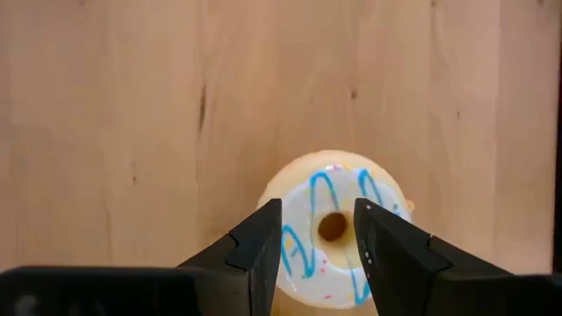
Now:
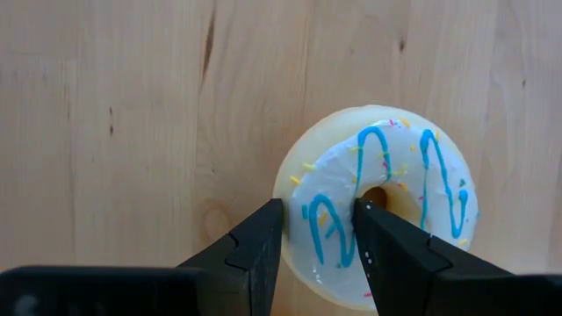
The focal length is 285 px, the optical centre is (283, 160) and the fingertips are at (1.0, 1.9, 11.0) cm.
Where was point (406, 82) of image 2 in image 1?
[359, 123]
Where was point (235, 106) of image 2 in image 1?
[225, 152]
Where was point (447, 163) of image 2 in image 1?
[382, 194]
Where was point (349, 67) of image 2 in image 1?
[310, 114]
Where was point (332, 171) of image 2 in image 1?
[293, 204]
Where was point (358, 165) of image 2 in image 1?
[311, 202]
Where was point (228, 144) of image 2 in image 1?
[221, 181]
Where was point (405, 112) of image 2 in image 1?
[350, 154]
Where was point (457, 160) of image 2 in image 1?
[391, 189]
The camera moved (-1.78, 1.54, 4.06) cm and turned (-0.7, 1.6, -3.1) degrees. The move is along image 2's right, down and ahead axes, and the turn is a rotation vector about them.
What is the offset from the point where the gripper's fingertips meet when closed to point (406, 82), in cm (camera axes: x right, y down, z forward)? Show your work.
Match in image 1: (359, 123)
Lens distortion: small
Corrected for the turn = (359, 123) rotated by (0.7, -1.6, 3.1) degrees = (353, 124)
Parallax in x = 353 - 406 = -53 px
Pixels from centre = 353 - 283 = 70 px
Depth = (focal length * move right - pixels from centre * move ahead) / parallax = (285 * (-1.78) - 70 * 4.06) / (-53) = (-507.3 - 284.2) / (-53) = -791.5 / (-53) = 14.9 cm
Right of the camera = (x - centre x) * depth / focal length = (406 - 283) * 14.9 / 285 = 6.4 cm
Down from the camera = (y - centre y) * depth / focal length = (82 - 160) * 14.9 / 285 = -4.1 cm
From the fingertips = (right, down, depth) - fingertips = (6.4, -4.1, 14.9) - (1.0, 1.9, 11.0) = (5.4, -6.0, 3.9) cm
Between the fingers? no
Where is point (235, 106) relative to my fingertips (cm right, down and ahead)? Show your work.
Match in image 1: (225, 152)
Lens distortion: small
Corrected for the turn = (225, 152) rotated by (0.7, -1.6, 3.1) degrees = (217, 145)
Parallax in y = 145 - 106 = 39 px
Pixels from centre = 145 - 160 = -15 px
Depth = (focal length * move down - pixels from centre * move ahead) / parallax = (285 * 1.54 - (-15) * 4.06) / 39 = (438.9 - (-60.9)) / 39 = 499.8 / 39 = 12.8 cm
Right of the camera = (x - centre x) * depth / focal length = (235 - 283) * 12.8 / 285 = -2.2 cm
Down from the camera = (y - centre y) * depth / focal length = (106 - 160) * 12.8 / 285 = -2.4 cm
From the fingertips = (right, down, depth) - fingertips = (-2.2, -2.4, 12.8) - (1.0, 1.9, 11.0) = (-3.2, -4.3, 1.8) cm
Between the fingers? no
